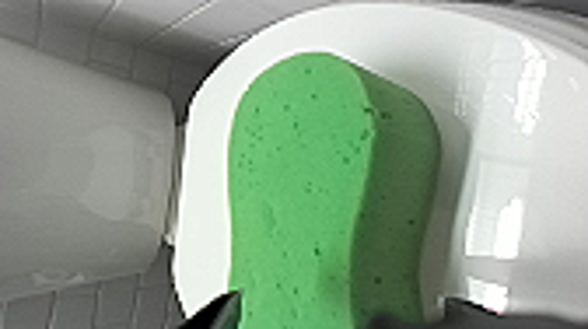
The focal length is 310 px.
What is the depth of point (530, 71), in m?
0.14
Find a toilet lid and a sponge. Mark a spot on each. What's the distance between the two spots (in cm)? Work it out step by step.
Toilet lid: pixel (498, 75), depth ≈ 14.7 cm
Sponge: pixel (334, 145), depth ≈ 14.0 cm
Difference across the image ≈ 8.8 cm
Depth difference = 14.7 - 14.0 = 0.7 cm
Straight-line distance = sqrt(difference across the image^2 + depth difference^2) = sqrt(8.8^2 + 0.7^2) = 8.8 cm
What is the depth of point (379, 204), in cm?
13.6
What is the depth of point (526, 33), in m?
0.14
